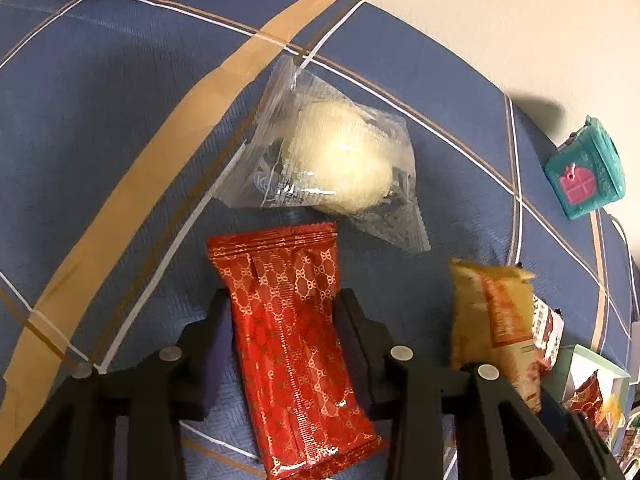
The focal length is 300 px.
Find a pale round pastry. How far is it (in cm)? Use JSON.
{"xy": [336, 156], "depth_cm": 11.9}
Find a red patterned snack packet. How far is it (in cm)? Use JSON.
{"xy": [311, 428], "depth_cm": 9.8}
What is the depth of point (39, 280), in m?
0.11
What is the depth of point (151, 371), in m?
0.07
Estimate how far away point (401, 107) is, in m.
0.19
